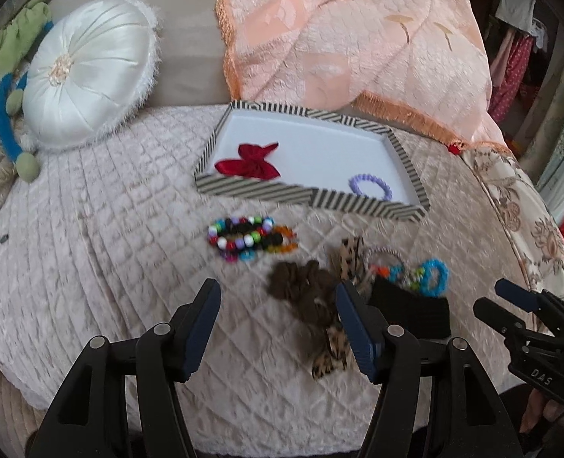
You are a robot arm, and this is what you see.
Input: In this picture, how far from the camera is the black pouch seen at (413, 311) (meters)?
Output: 0.197 meters or so.
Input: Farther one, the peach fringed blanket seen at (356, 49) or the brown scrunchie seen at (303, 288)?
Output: The farther one is the peach fringed blanket.
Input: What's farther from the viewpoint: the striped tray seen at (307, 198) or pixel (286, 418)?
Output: It's the striped tray seen at (307, 198).
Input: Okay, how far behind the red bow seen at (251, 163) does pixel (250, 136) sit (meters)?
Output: Pixel (250, 136) is 0.077 meters farther back.
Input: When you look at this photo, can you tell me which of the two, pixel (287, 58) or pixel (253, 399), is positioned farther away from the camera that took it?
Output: Pixel (287, 58) is further away.
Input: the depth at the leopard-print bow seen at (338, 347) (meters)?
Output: It's 0.169 meters away.
